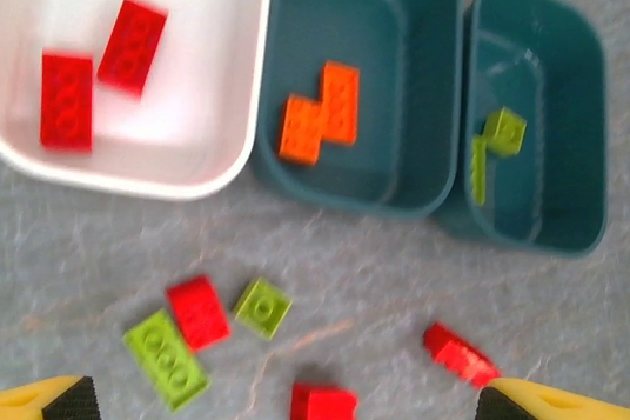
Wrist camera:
1. Compared with the right side of the image, does the left side show less or more of the white tub at 178,144?
more
2. From the camera's view, can you rule out the green square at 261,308 being to the left of the lime brick at 160,350?
yes
